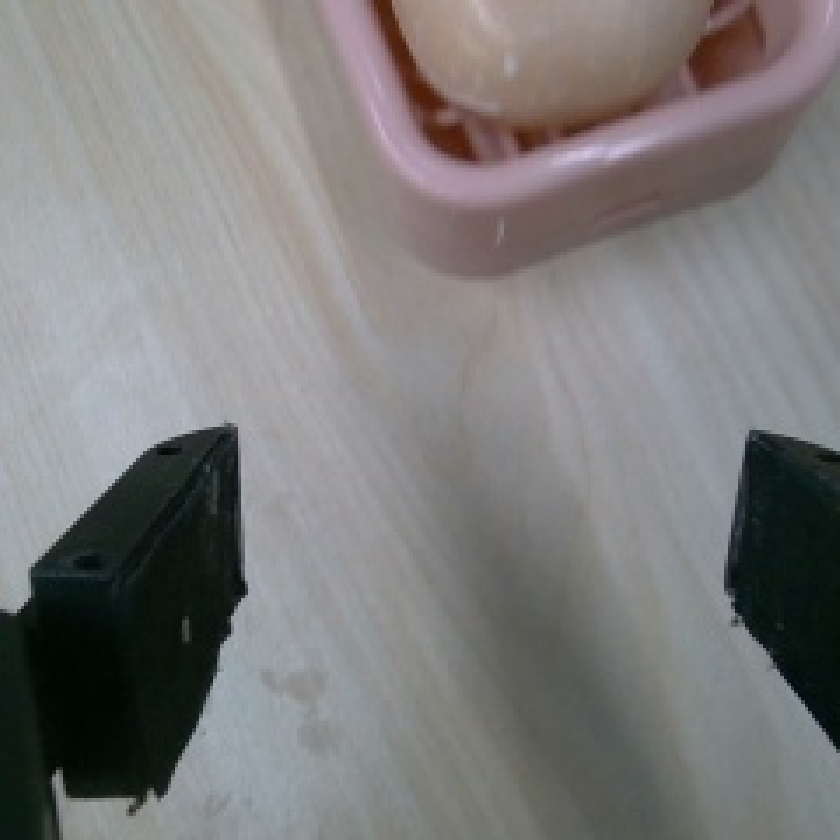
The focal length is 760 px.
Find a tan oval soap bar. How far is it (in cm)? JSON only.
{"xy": [544, 61], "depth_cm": 12.2}
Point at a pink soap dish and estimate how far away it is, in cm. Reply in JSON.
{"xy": [502, 197], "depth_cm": 12.6}
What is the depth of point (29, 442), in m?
0.16
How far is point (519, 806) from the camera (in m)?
0.14
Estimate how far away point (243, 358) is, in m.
0.16
